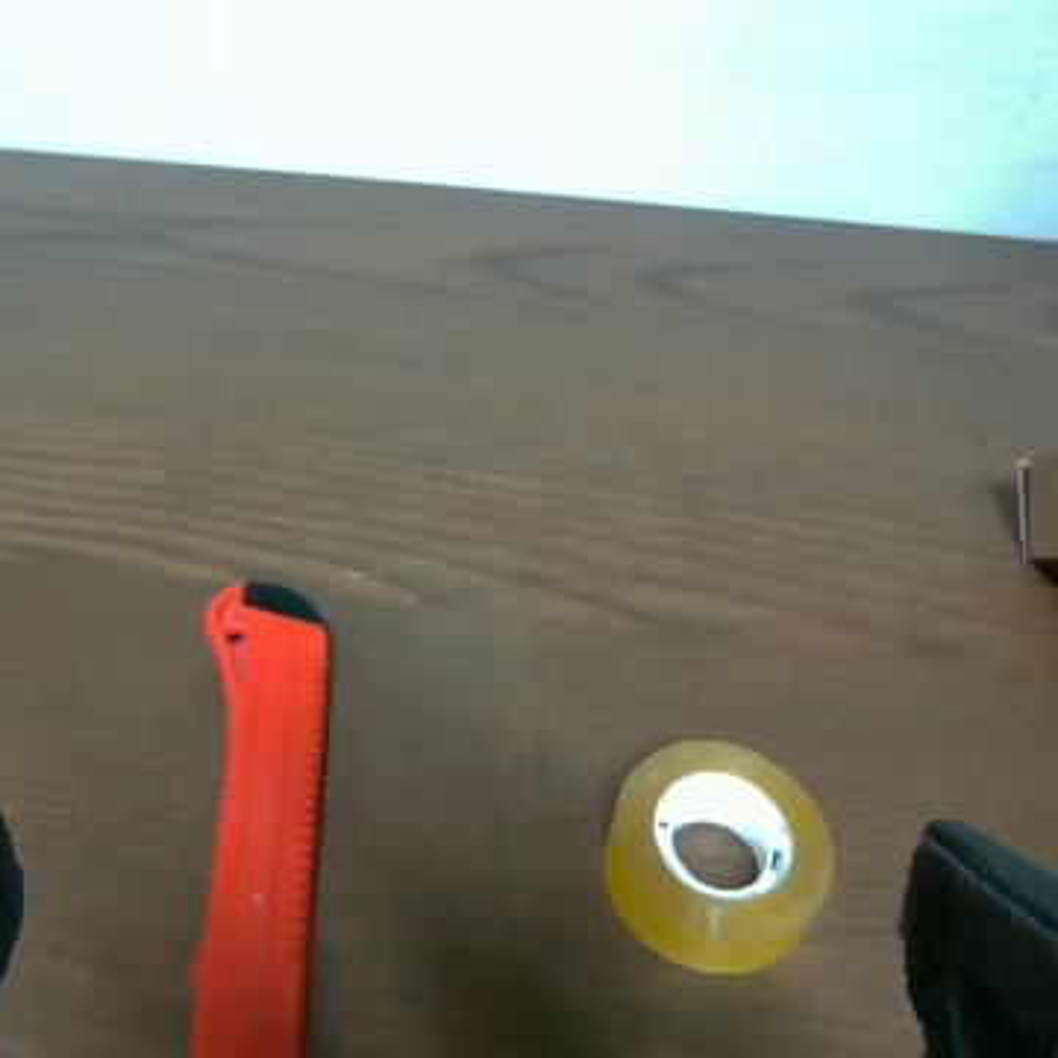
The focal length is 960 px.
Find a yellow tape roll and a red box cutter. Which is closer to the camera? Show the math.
Yellow tape roll: pixel (712, 927), depth: about 22.3 cm
Red box cutter: pixel (265, 630), depth: about 28.2 cm
Comparison: 22.3 < 28.2
Closer to the camera: yellow tape roll
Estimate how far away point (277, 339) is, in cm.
43.7
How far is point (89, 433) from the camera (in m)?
0.38
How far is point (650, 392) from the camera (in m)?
0.42
